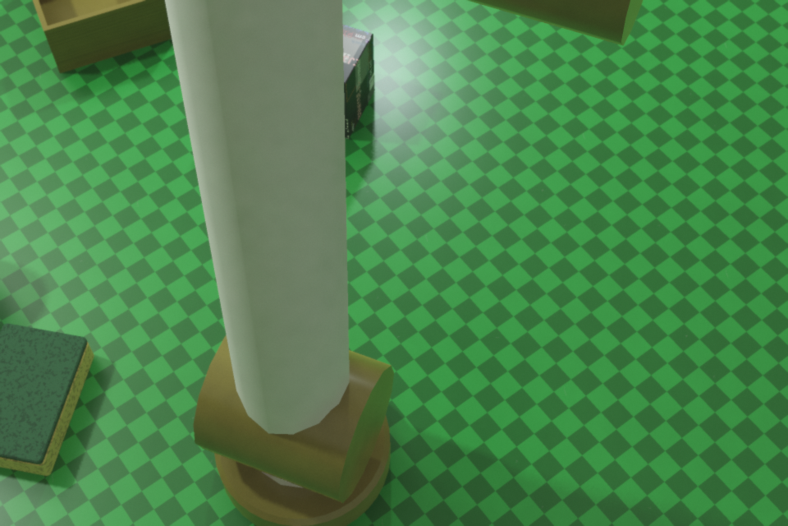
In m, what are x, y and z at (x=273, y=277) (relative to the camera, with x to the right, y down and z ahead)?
(-0.065, 0.008, 0.632)

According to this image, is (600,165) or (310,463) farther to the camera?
(600,165)

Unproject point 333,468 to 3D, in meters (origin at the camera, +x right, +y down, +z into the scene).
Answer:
(-0.041, 0.138, 0.785)

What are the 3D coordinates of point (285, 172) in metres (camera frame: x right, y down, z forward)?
(-0.052, -0.044, 0.562)

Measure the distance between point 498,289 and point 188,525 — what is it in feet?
1.053

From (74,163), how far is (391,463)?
0.410 m

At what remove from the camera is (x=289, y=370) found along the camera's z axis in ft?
2.347

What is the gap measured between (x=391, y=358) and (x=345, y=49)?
0.278 m

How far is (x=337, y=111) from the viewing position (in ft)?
1.839

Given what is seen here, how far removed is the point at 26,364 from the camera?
0.925 metres

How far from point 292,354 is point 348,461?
0.409 feet

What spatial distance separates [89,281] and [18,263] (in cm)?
6.7

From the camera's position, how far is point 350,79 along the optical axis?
1.020 m

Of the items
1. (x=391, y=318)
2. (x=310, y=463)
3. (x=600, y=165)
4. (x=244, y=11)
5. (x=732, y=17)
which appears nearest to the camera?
(x=244, y=11)

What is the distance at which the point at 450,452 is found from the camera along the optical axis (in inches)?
36.15

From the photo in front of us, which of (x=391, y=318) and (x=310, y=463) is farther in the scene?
(x=391, y=318)

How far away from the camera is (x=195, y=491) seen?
902 millimetres

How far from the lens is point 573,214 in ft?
3.390

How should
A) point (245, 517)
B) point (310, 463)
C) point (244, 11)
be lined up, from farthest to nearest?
1. point (245, 517)
2. point (310, 463)
3. point (244, 11)

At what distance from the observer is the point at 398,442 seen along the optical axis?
923 mm

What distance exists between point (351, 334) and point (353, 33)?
27.2 centimetres

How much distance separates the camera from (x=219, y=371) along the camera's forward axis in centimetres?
79.9
